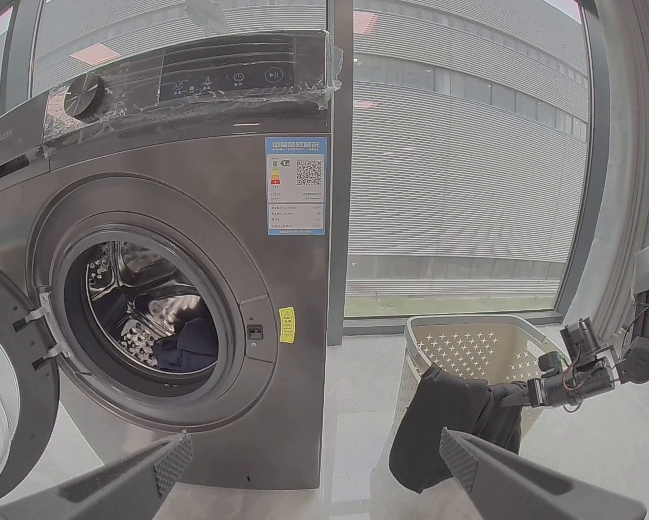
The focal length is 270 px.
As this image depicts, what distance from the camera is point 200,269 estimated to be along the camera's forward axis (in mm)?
319

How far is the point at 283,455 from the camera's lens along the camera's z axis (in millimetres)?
428

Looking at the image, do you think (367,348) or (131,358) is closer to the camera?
(131,358)

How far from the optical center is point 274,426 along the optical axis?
15.74 inches

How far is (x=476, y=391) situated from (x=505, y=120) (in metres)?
1.233

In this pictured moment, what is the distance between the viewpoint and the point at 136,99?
242mm

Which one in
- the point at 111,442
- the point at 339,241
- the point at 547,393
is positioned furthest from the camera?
the point at 339,241

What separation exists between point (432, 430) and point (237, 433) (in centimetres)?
36.3

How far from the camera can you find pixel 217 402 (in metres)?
0.385

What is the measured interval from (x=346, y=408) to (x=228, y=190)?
0.742 metres

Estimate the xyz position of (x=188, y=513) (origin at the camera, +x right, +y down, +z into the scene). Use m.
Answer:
(-0.309, 0.564, 0.389)

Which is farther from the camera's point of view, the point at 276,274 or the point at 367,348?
the point at 367,348

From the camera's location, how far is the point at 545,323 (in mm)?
1297

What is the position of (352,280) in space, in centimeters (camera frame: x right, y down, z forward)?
(12.4, 9.1, 119.0)

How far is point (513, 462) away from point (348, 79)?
1.012 m

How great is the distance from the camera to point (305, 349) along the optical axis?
35.7 cm

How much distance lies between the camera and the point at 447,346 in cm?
66.3

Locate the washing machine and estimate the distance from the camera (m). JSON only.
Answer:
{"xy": [167, 176], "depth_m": 0.278}
